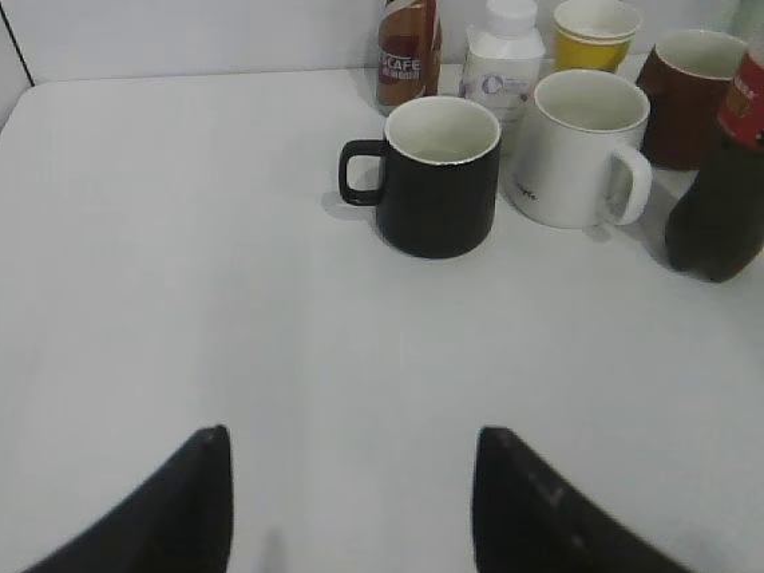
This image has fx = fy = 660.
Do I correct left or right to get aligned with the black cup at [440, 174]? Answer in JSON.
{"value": "right"}

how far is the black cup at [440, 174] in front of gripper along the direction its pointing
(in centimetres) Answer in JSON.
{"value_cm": 34.1}

